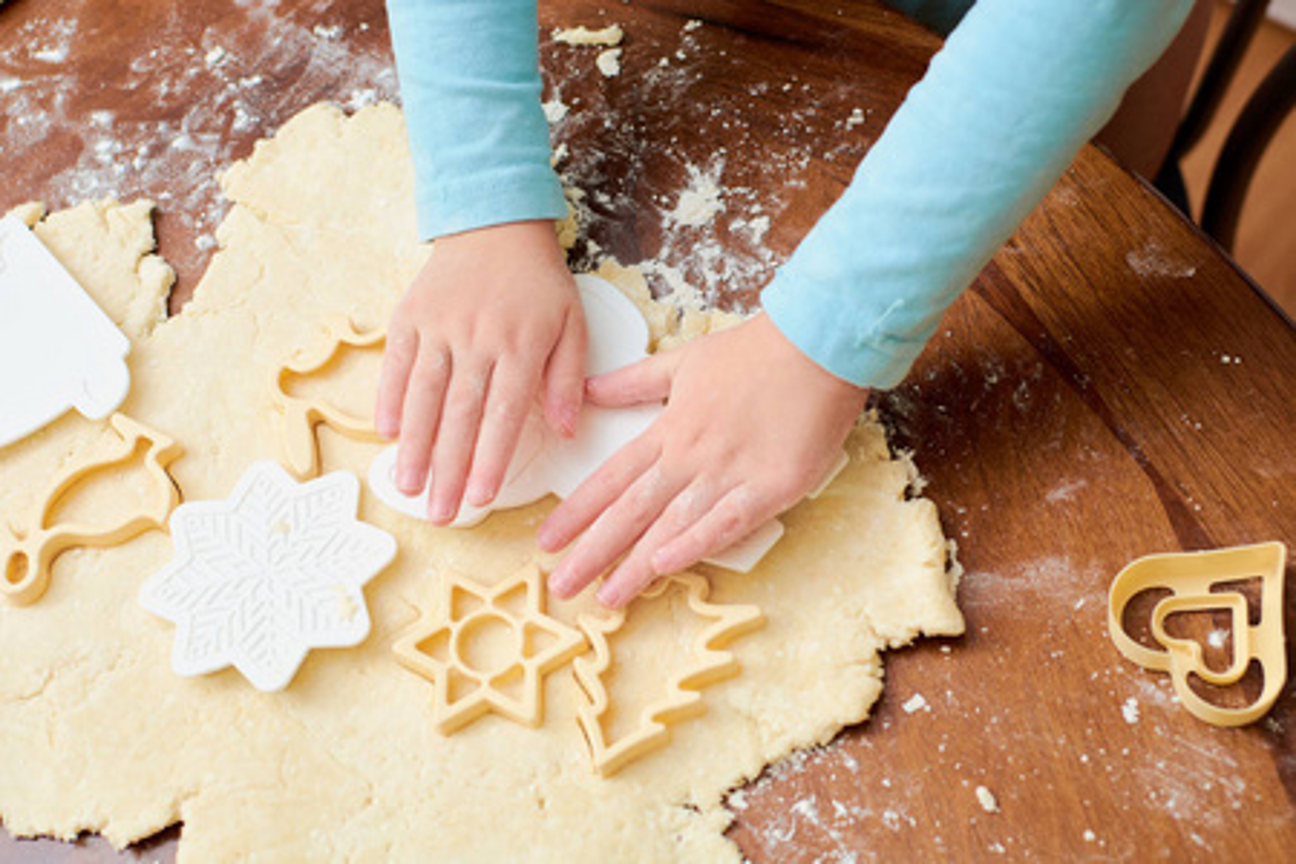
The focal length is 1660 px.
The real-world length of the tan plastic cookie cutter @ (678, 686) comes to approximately 2.8 inches.
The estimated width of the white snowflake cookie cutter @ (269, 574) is 3.1 inches.
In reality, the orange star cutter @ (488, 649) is 2.2 inches wide.
